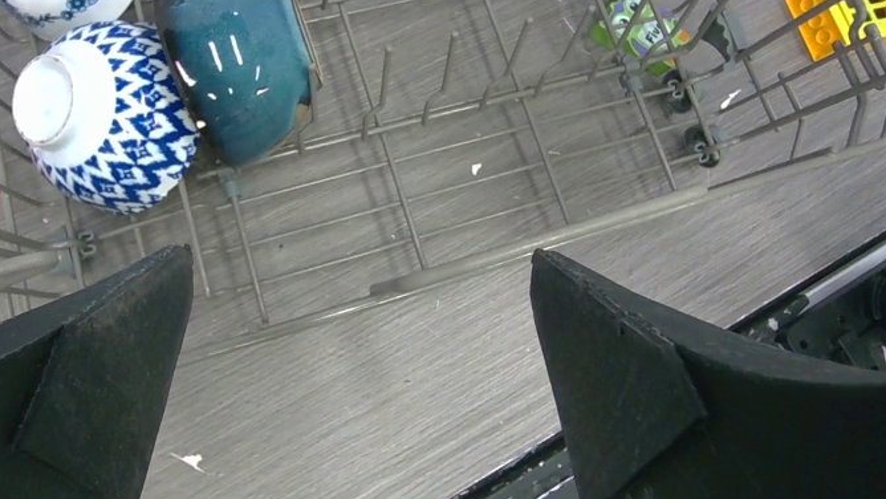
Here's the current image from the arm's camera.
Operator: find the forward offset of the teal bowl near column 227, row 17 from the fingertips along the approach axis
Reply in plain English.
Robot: In the gripper's forward direction, the gap from the tips to the teal bowl near column 227, row 17 measures 174 mm.
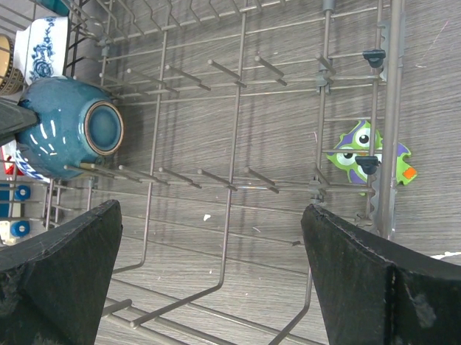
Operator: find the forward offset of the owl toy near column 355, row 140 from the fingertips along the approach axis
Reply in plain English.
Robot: In the gripper's forward direction, the gap from the tips to the owl toy near column 355, row 140 measures 126 mm.
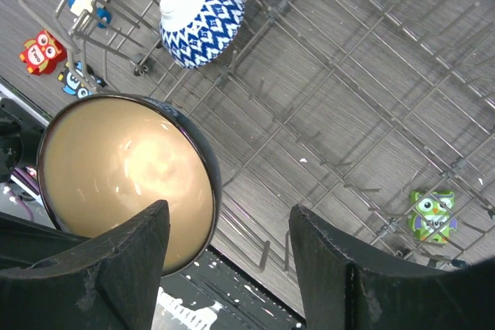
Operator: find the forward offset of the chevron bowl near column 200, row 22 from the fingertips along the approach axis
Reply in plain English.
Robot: In the gripper's forward direction, the gap from the tips to the chevron bowl near column 200, row 22 measures 256 mm.
